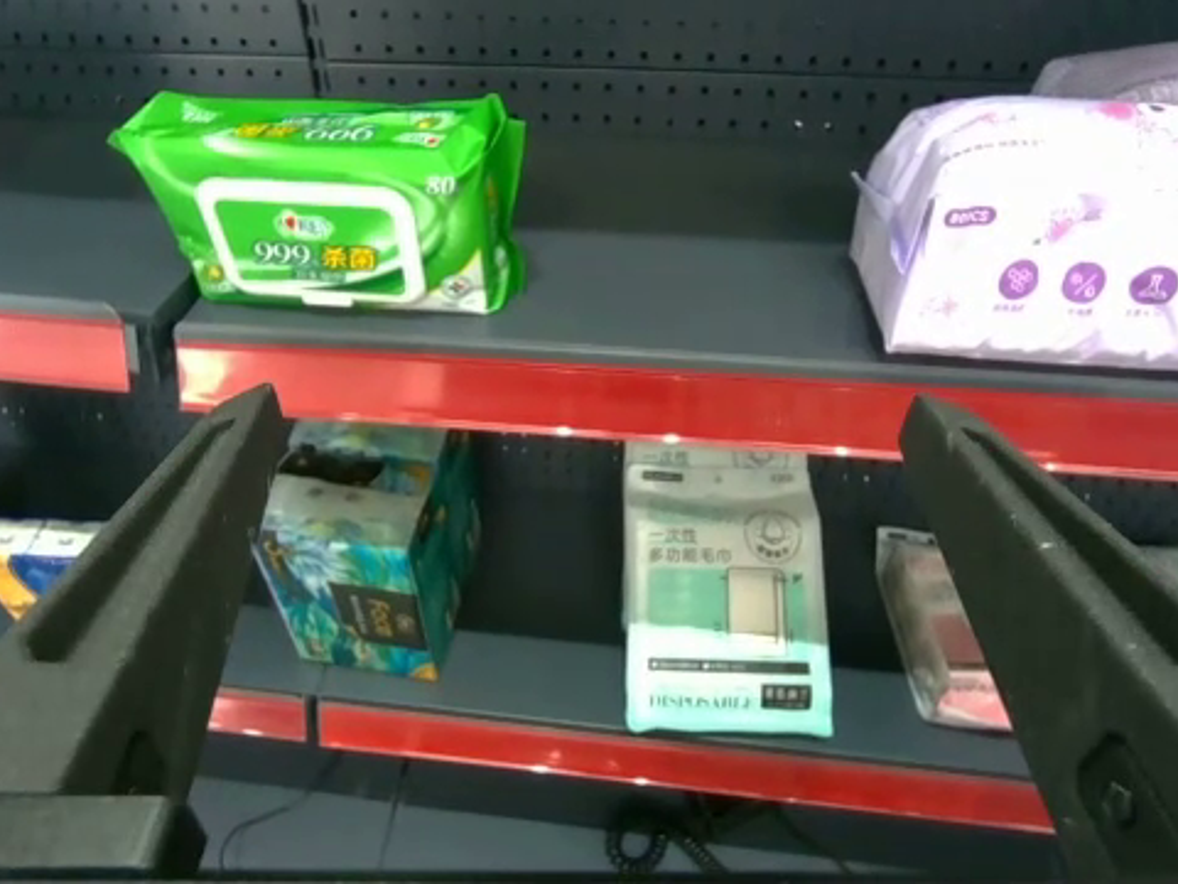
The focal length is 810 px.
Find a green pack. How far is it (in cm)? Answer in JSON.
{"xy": [317, 209], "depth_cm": 40.1}
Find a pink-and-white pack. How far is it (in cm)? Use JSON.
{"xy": [1090, 246], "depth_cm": 37.1}
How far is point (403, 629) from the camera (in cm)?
66.5
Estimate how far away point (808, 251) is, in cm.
50.7
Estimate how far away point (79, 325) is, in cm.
43.6
